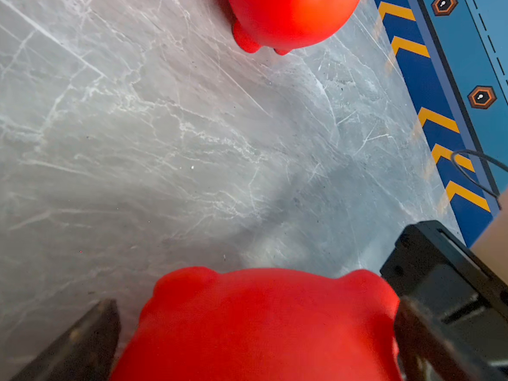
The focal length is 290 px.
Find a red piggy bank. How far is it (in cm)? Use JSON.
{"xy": [267, 341], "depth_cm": 7.4}
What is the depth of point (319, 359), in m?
0.073
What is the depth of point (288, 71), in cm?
27.6
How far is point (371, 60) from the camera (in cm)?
47.6
